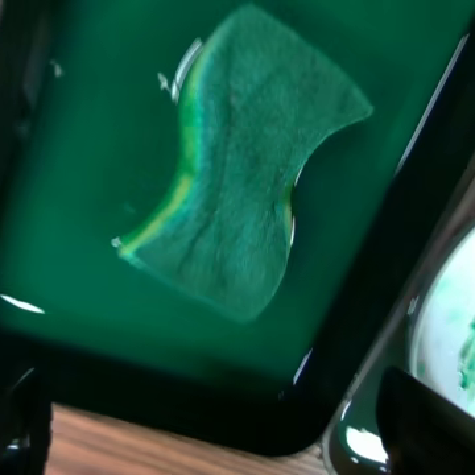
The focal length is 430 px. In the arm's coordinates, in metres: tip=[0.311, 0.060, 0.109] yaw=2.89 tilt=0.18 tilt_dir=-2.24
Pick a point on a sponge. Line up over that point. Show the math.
Sponge: at (271, 98)
Where the gripper would land: (196, 254)
Offset right in the picture ≈ 0.028 m
Offset up in the picture ≈ 0.064 m
Picture right, in the arm's axes = (cos(yaw), sin(yaw)) = (cos(2.89), sin(2.89)) = (-0.969, 0.249)
Picture up, in the arm's axes = (-sin(yaw), cos(yaw)) = (-0.249, -0.969)
Move = offset right × picture right + offset up × picture up = 0.028 × (-0.969, 0.249) + 0.064 × (-0.249, -0.969) = (-0.043, -0.055) m
New position = tip + move = (0.311, 0.060) + (-0.043, -0.055) = (0.268, 0.005) m
Length of the move = √((-0.043)² + (-0.055)²) = 0.070 m
Lined up already (within 0.02 m)? 0.070 ≥ 0.02, so no
